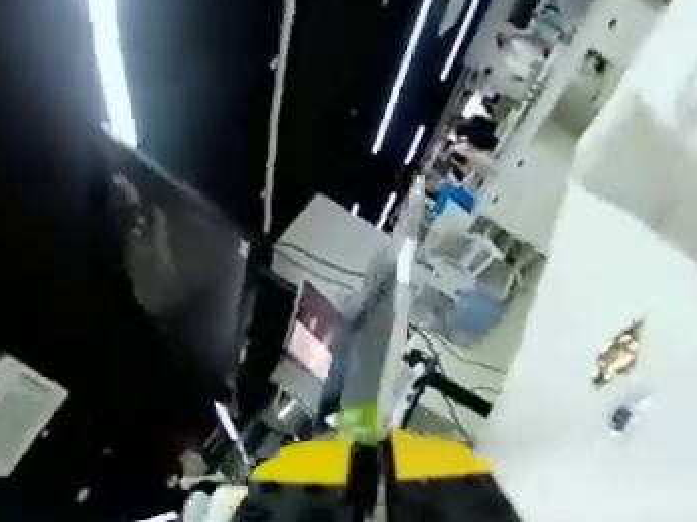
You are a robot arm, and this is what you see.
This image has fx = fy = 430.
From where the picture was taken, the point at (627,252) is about 0.5 meters away.
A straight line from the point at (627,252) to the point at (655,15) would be 2.0 meters long.
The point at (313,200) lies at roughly 5.2 meters from the camera.
